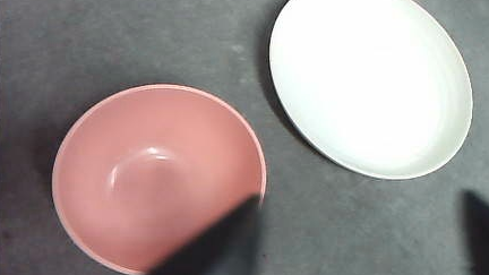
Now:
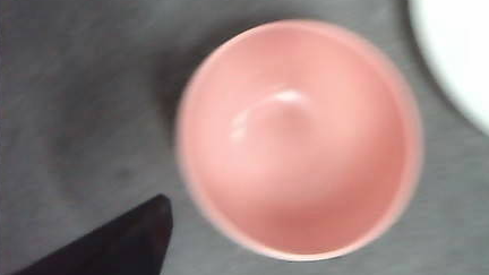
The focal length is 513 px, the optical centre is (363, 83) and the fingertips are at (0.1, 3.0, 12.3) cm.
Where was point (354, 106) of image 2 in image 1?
[219, 154]
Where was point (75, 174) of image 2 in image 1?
out of view
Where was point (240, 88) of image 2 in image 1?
[112, 144]
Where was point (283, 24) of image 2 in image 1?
[147, 87]
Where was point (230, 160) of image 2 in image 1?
[104, 208]
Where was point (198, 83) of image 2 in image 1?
[70, 140]
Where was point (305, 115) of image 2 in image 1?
[173, 165]
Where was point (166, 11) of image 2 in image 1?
[50, 92]
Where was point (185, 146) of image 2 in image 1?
[58, 198]
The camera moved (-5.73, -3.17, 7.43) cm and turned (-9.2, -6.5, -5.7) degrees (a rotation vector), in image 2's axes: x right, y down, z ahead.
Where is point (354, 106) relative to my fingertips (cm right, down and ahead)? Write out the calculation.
Same point in image 1: (219, 154)
Lens distortion: small
Without the rotation = (219, 154) rotated by (9.2, 6.5, 5.7) degrees = (279, 59)
Parallax in x = 279 − 354 = -75 px
Pixels from centre = 279 − 363 = -84 px
Depth = (focal length × move right − pixels from centre × move ahead) ÷ parallax = (513 × (-5.73) − (-84) × 7.43) ÷ (-75) = (-2939.49 − (-624.12)) ÷ (-75) = -2315.37 ÷ (-75) = 30.9 cm
Right of the camera = (x − centre x) × depth ÷ focal length = (354 − 363) × 30.9 ÷ 513 = -0.5 cm
Down from the camera = (y − centre y) × depth ÷ focal length = (106 − 83) × 30.9 ÷ 513 = 1.4 cm
Offset = (right, down, depth) − fingertips = (-0.5, 1.4, 30.9) − (0.1, 3.0, 12.3) = (-0.6, -1.6, 18.6) cm
Between the fingers? no
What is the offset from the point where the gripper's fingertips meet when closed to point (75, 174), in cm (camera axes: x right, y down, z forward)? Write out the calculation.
Same point in image 1: out of view, so can't triangulate
Estimated depth ≈ 26.8 cm
Right of the camera = (x − centre x) × depth ÷ focal length = (75 − 363) × 26.8 ÷ 513 = -15.0 cm
Down from the camera = (y − centre y) × depth ÷ focal length = (174 − 83) × 26.8 ÷ 513 = 4.8 cm
Offset = (right, down, depth) − fingertips = (-15.0, 4.8, 26.8) − (0.1, 3.0, 12.3) = (-15.1, 1.8, 14.5) cm
Between the fingers? no
